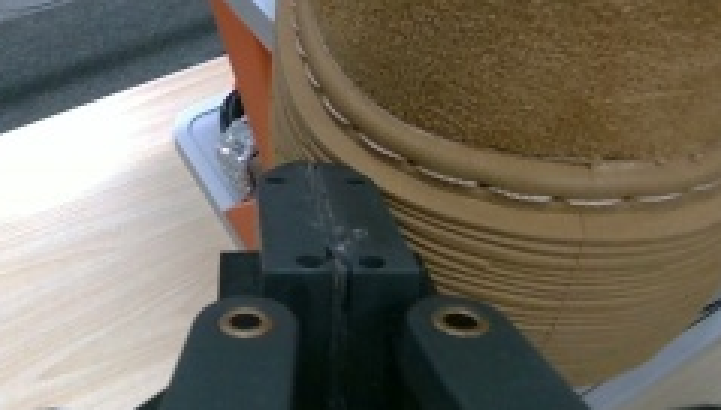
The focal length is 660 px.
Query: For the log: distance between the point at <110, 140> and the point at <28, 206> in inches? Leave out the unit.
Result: 2.5
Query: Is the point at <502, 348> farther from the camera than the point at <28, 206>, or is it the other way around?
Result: point at <28, 206>
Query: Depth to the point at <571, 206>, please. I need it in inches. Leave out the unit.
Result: 4.8
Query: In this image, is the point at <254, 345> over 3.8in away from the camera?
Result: Nope
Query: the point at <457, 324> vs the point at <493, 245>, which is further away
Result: point at <493, 245>
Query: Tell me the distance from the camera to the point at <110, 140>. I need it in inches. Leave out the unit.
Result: 15.1
